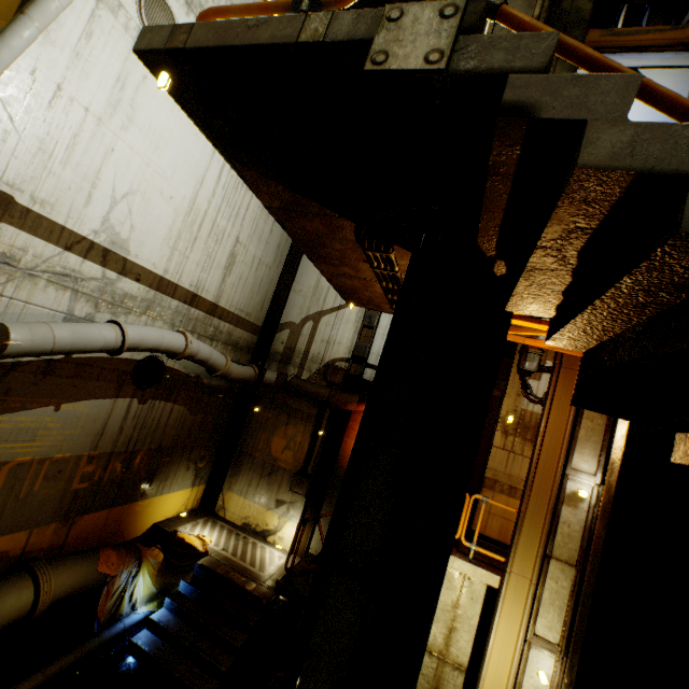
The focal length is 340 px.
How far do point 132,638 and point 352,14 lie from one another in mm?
10185

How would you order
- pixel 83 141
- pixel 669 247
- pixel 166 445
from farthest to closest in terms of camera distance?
pixel 166 445
pixel 83 141
pixel 669 247

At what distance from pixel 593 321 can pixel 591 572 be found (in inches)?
103

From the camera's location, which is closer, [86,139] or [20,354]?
[20,354]

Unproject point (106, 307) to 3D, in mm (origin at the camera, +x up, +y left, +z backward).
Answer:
(730, 4686, -6770)

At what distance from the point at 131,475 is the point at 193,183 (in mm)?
7095

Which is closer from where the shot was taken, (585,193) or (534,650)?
(585,193)

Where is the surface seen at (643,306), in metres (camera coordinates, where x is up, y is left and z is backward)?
(0.22, -1.70, -1.96)

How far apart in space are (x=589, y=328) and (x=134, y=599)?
999 centimetres

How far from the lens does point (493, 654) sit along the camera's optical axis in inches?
245

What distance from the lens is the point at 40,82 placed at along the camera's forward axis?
16.6 feet

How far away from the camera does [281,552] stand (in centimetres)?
1002

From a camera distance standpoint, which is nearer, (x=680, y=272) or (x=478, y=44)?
(x=680, y=272)

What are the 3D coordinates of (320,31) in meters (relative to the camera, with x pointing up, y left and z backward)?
(1.90, 0.15, -2.09)

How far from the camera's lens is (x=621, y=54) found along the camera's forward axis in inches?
183

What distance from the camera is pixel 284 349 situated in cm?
1171

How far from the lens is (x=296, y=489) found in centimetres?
1037

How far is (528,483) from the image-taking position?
6.49 m

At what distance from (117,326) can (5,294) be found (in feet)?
4.99

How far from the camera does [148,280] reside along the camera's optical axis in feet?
24.5

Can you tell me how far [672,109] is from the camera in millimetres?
1566

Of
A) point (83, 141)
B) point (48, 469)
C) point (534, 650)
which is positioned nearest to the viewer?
point (83, 141)

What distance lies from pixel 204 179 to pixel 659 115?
866 centimetres
